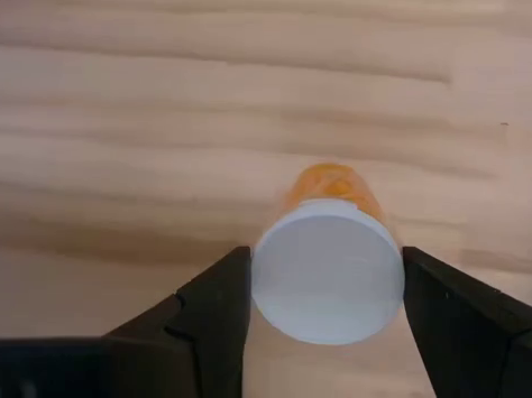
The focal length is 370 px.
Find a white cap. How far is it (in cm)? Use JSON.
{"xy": [326, 274], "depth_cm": 10.7}
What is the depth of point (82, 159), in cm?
25.0
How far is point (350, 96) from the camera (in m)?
0.219
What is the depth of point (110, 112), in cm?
23.9
